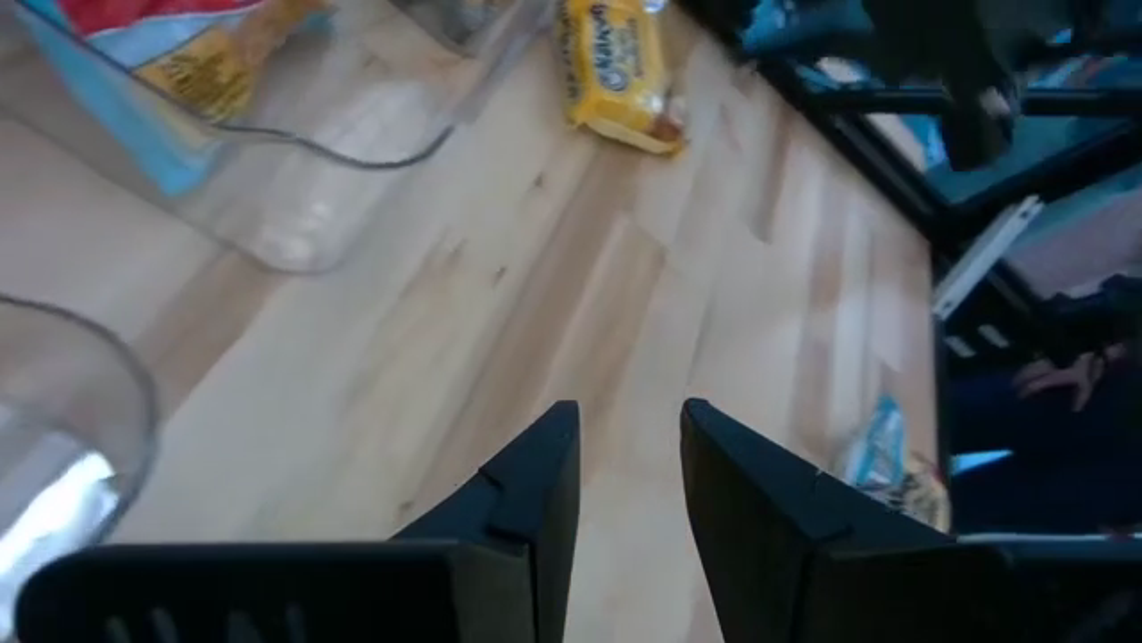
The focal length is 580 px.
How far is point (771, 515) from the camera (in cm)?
6.7
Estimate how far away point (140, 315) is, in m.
0.222
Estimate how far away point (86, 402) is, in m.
0.203
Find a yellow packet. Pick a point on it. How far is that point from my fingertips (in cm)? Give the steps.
Where the fingertips would meet: pixel (629, 429), depth: about 11.0 cm
Yellow packet: pixel (620, 100), depth: about 38.9 cm
Ahead = object depth - fingertip depth = 38.9 - 11.0 = 27.9 cm
Right of the fingertips: about 1.9 cm
Down from the fingertips: about -17.2 cm
Straight-line distance = sqrt(ahead^2 + right^2 + down^2) = sqrt(27.9^2 + 1.9^2 + (-17.2)^2) = 32.8 cm
